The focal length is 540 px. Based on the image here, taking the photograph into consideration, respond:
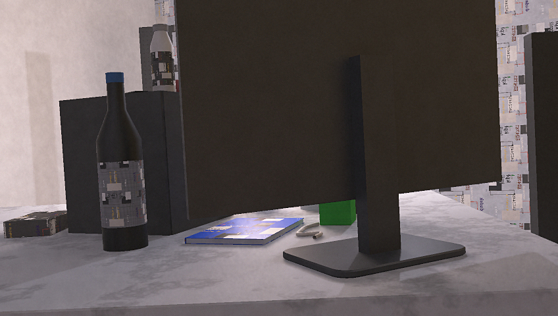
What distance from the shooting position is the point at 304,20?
2.342ft

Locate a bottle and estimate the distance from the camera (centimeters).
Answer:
(120, 174), 89.9 centimeters

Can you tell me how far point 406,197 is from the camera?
1.409 meters

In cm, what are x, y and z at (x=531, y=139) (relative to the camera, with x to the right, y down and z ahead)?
(90.7, -6.5, 194.5)

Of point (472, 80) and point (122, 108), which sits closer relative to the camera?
point (472, 80)

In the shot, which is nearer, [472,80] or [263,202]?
[263,202]

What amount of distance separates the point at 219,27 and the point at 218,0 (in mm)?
33

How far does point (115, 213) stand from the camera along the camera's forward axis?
901 mm

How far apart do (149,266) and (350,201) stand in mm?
418

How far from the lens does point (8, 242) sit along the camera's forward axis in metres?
1.056

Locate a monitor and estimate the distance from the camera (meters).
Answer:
[337, 114], 0.740 meters

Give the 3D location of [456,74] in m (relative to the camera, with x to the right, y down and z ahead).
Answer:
(0.276, -0.130, 0.843)

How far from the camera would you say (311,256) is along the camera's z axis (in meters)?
0.745

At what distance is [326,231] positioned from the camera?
986 mm

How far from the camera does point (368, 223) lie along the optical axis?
73.3cm

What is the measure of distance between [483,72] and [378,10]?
0.225 m

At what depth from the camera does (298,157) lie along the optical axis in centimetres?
71.1

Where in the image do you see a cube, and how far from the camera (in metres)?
(337, 213), 1.041 metres

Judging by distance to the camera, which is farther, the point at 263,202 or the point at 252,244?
the point at 252,244

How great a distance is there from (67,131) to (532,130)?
5.156 feet
